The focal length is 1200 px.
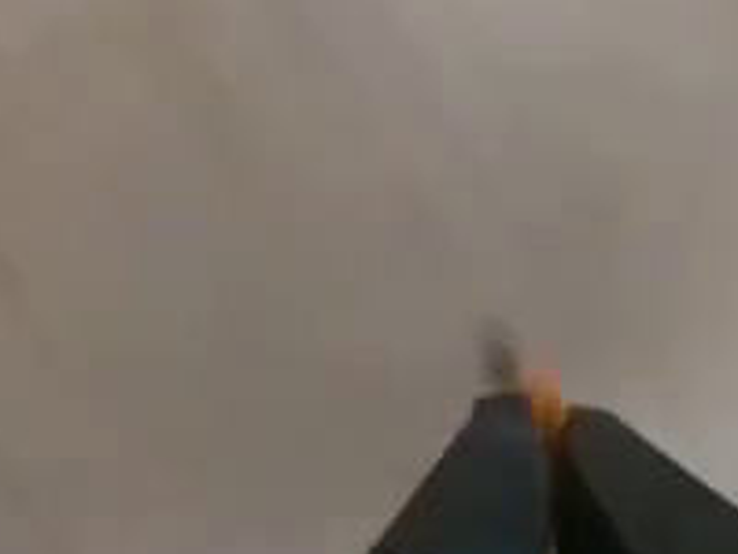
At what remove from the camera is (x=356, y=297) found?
0.364ft

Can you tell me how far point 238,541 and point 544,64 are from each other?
0.053 meters

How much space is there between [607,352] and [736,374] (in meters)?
0.014

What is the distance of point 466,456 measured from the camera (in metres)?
0.092

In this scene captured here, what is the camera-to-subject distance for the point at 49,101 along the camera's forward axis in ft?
0.336

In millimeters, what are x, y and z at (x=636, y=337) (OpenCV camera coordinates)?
(26, 6, 116)

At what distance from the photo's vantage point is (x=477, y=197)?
110 mm

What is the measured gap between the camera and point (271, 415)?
0.113m

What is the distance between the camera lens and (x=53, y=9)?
10.1 centimetres

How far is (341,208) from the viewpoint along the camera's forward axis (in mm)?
109

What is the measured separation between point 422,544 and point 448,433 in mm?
40

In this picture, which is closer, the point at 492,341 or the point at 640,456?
the point at 640,456

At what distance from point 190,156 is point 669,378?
0.051 m

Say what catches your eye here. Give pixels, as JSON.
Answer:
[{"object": "thin orange band", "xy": [540, 415]}]

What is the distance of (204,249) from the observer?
108mm

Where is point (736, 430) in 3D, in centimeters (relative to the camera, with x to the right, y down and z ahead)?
(3.7, 1.6, 12.0)
